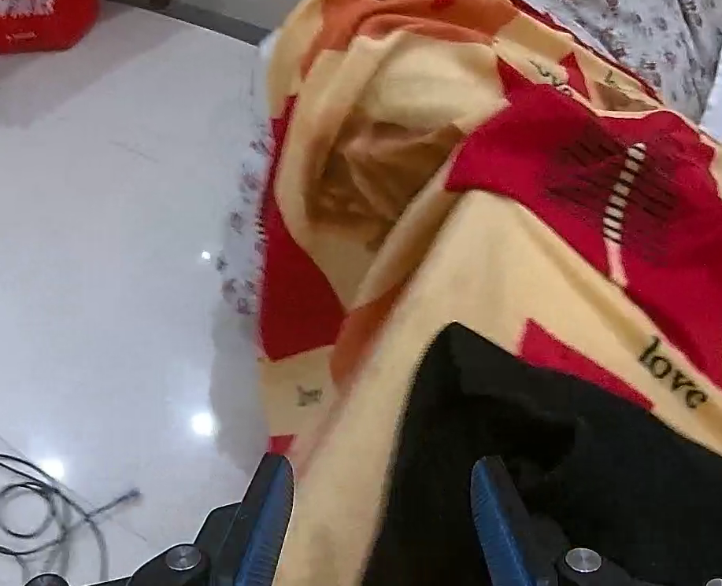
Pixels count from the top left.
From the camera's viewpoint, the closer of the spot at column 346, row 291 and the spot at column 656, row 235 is the spot at column 656, row 235.
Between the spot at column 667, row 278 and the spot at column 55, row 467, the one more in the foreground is the spot at column 667, row 278.
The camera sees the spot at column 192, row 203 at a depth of 88.7 centimetres.
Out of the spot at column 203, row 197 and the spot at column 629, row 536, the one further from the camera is the spot at column 203, row 197.
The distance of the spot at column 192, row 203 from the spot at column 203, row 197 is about 2.8 centimetres.
